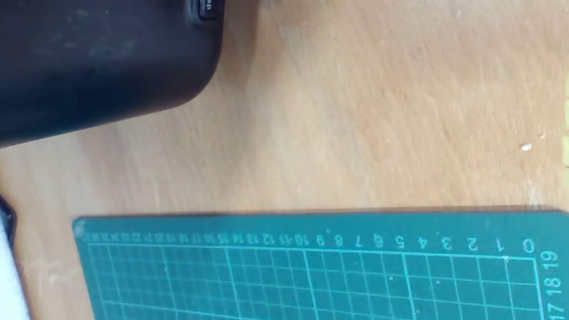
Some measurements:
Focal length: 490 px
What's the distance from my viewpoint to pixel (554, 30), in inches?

9.4

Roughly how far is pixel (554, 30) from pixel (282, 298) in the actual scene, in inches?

9.8

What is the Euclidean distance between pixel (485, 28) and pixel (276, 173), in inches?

6.5

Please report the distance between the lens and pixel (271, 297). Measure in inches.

14.8

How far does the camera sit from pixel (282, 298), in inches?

14.5

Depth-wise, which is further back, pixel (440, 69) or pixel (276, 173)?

pixel (276, 173)

